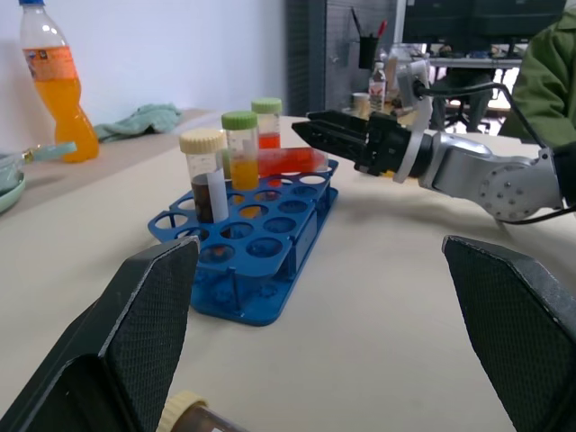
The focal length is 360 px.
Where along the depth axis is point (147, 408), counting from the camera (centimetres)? 6.8 cm
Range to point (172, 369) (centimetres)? 8.3 cm
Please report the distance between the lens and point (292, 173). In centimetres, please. 40.2 cm
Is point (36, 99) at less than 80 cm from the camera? yep
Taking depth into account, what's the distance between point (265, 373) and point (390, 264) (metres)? 0.155 m
